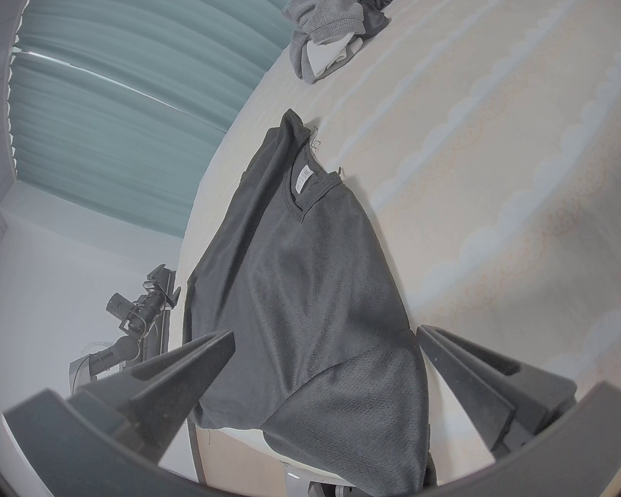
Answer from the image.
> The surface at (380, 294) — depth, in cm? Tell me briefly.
The range from the camera to the surface at (380, 294) is 12.1 centimetres.
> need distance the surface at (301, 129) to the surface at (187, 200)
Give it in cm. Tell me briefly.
distance from the surface at (301, 129) to the surface at (187, 200) is roughly 218.7 centimetres
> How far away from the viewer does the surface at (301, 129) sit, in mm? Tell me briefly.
The surface at (301, 129) has a depth from the camera of 232 millimetres.
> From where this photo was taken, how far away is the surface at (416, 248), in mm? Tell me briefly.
The surface at (416, 248) has a depth from the camera of 113 millimetres.
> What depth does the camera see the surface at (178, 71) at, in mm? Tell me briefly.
The camera sees the surface at (178, 71) at a depth of 928 millimetres.
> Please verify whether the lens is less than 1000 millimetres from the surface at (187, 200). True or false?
false
